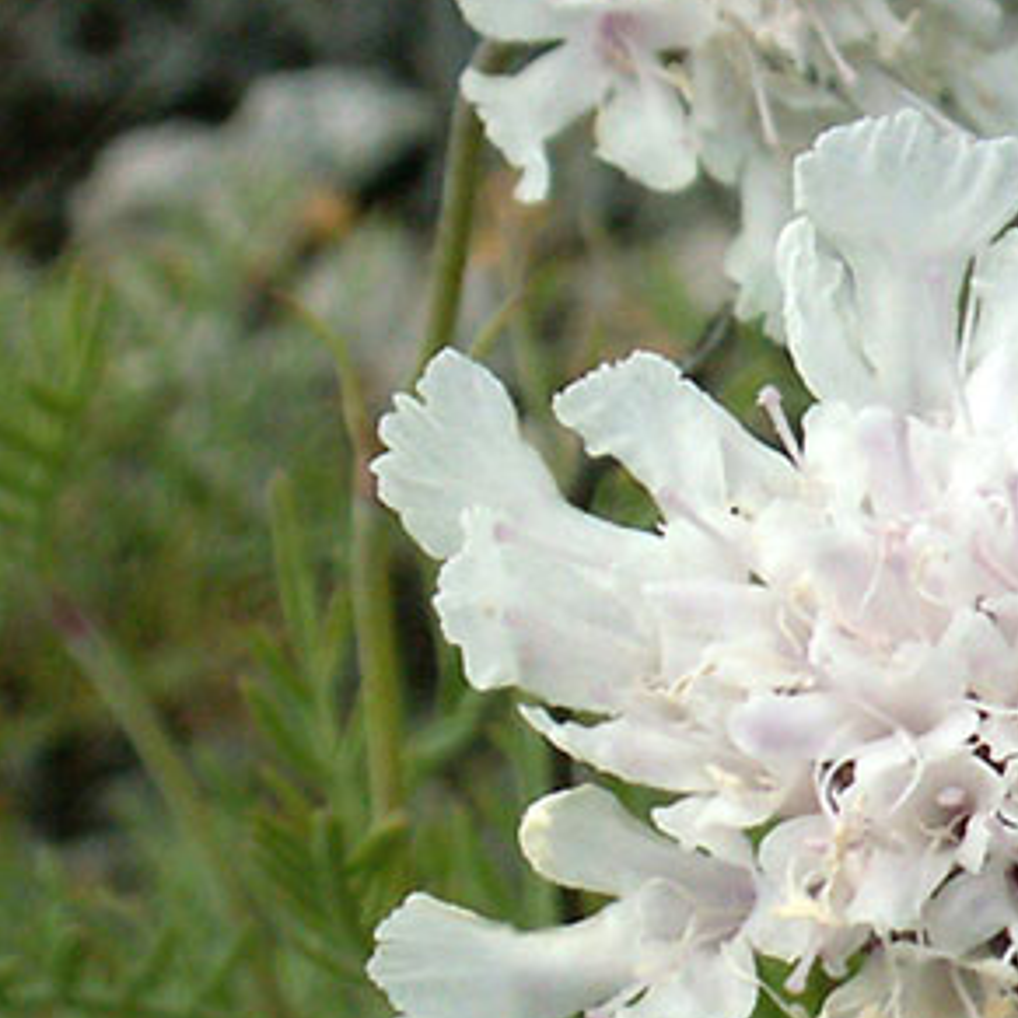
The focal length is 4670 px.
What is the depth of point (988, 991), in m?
0.152
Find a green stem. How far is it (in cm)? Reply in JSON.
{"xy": [456, 211], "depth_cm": 18.2}
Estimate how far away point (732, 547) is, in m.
0.156
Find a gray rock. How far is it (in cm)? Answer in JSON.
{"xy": [253, 155], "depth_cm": 39.9}
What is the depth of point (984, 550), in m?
0.152
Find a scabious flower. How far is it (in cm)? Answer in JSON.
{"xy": [1012, 746], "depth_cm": 15.0}
